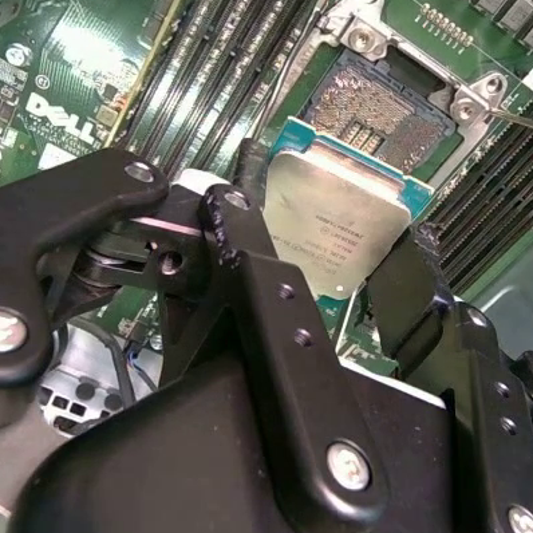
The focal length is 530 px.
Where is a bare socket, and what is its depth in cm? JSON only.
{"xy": [382, 109], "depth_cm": 19.3}
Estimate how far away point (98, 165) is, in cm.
9.9
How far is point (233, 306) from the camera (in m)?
0.085
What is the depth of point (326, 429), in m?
0.064
